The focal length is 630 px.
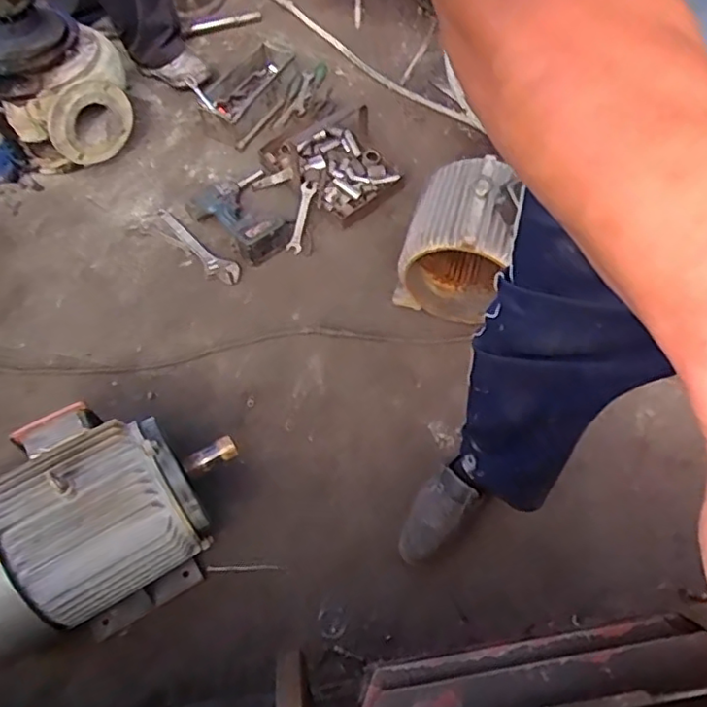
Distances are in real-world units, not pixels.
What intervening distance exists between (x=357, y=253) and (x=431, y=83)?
57.5 centimetres

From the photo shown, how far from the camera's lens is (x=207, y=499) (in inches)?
42.66

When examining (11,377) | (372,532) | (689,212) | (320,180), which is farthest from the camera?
(320,180)

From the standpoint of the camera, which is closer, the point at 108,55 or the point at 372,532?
the point at 372,532

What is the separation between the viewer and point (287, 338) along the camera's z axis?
4.211 ft

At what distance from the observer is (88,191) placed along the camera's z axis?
5.011 ft

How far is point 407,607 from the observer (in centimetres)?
103.6

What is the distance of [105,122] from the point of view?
1.424 m

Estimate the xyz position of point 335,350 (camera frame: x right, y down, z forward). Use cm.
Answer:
(-3.6, -0.7, 127.2)

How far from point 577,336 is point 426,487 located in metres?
0.521

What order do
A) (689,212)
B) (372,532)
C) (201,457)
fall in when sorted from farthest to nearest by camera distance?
(372,532) > (201,457) > (689,212)

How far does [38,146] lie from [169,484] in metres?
1.058

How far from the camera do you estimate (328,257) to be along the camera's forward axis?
1.403 metres

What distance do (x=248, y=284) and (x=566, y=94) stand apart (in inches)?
46.89

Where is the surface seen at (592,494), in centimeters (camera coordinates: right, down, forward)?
(43.5, 25.7, 114.1)

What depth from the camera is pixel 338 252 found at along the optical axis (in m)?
1.411

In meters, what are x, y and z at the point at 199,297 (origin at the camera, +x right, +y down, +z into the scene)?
(-0.332, -0.121, 1.355)

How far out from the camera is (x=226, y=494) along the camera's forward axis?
1.098 meters

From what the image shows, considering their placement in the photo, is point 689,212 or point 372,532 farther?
point 372,532

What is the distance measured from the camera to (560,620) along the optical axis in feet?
3.425

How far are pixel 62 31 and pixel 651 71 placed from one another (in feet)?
5.027

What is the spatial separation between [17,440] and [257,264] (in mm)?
609

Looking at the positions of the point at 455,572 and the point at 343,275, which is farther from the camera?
the point at 343,275
